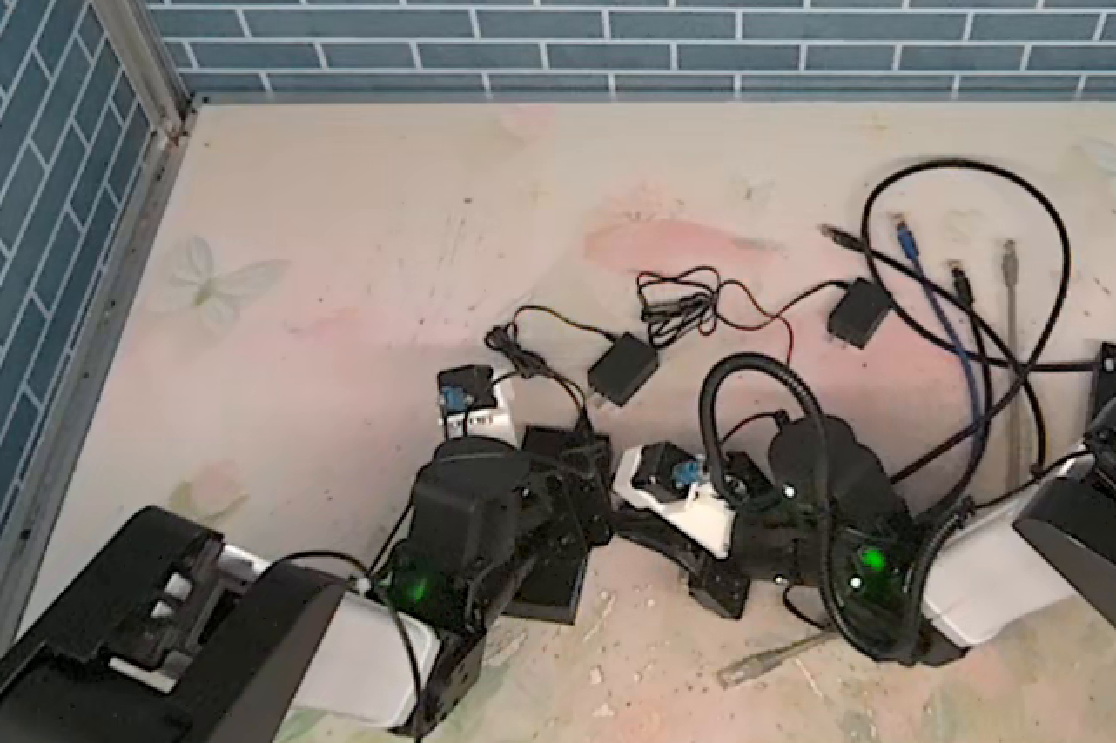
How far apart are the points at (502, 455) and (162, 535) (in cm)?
26.8
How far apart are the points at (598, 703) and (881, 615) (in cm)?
22.2
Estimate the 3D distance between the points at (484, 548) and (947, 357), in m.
0.451
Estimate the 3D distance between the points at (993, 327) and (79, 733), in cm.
74.9
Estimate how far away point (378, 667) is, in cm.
63.9
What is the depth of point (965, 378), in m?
1.036
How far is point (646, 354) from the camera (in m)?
1.039
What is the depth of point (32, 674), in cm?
47.7
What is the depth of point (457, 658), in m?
0.717
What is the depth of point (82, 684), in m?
0.480
